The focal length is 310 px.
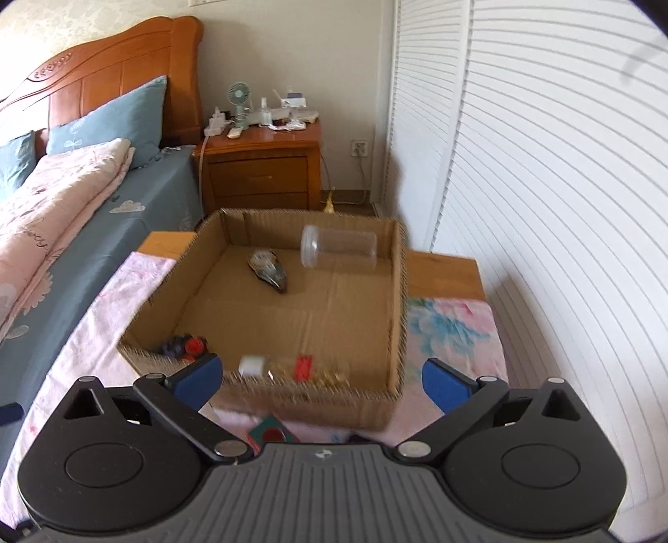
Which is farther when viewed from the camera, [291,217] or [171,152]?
[171,152]

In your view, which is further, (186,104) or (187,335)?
(186,104)

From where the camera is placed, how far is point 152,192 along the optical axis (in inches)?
32.95

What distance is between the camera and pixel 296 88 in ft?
3.957

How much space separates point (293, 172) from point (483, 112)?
76.2 cm

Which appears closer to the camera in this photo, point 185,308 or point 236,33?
point 185,308

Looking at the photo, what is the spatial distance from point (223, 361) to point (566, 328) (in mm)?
429

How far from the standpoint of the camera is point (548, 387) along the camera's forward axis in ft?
0.238

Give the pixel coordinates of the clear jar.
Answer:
(338, 252)

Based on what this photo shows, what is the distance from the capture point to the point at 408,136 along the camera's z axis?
105.3cm

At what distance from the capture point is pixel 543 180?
0.348 m

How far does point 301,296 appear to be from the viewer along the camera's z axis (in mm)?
372

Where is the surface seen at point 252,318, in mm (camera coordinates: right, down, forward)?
(-80, 37, 345)

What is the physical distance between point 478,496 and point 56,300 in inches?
30.50

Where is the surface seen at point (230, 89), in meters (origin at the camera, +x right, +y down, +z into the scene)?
(-0.378, -0.802, 1.048)

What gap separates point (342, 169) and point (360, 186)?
0.136m

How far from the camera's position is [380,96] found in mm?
1230

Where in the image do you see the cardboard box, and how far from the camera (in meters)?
(397, 301), 0.297 meters

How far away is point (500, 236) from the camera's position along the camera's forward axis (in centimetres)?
48.6
